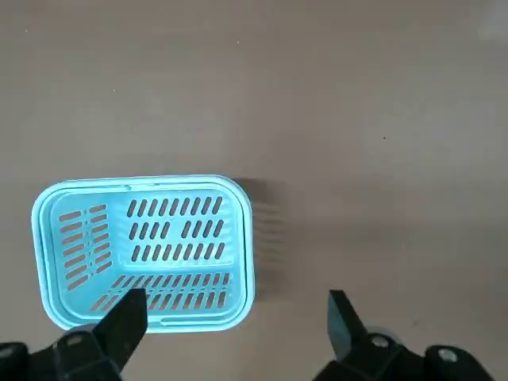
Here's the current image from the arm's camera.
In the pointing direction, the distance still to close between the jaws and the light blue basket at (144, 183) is 0.286 m.
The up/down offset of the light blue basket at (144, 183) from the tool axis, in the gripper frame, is 0.030 m up.
